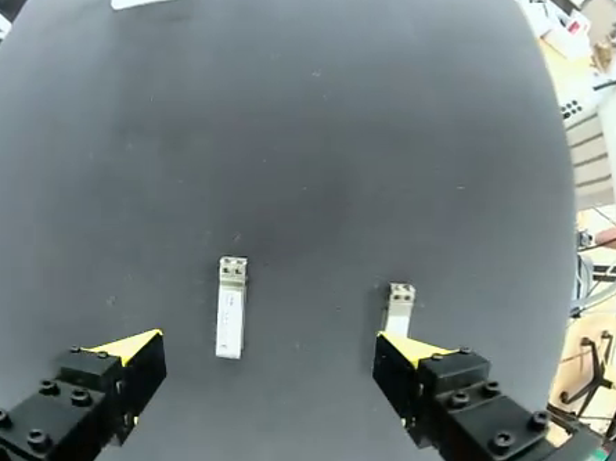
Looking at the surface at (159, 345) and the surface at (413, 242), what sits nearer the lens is the surface at (159, 345).
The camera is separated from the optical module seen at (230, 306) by 5.7 in.
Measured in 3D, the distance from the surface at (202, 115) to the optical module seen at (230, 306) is 4.5 in.
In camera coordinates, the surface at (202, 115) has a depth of 6.4 in.
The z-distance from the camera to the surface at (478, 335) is 6.2 in.
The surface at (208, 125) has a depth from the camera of 6.3 in.
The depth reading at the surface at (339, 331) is 6.0 in.
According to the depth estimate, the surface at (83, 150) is 6.0 in from the camera.
